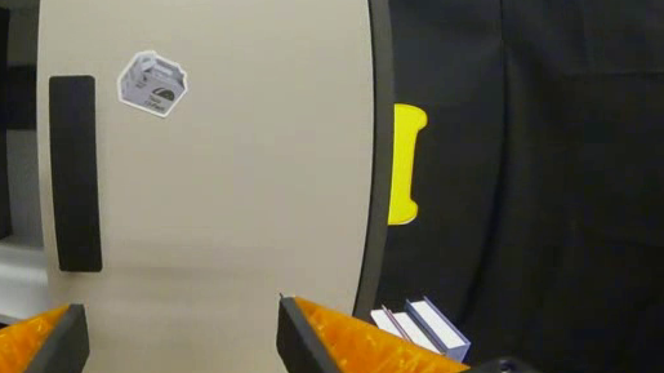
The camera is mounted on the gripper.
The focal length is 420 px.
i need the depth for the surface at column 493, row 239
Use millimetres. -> 1078
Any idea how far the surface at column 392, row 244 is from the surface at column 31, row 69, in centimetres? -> 88.7
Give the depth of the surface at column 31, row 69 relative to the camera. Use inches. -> 18.3
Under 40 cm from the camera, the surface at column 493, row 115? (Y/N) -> N
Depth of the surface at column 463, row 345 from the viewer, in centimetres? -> 49.9
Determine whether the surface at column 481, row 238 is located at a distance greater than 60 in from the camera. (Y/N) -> N
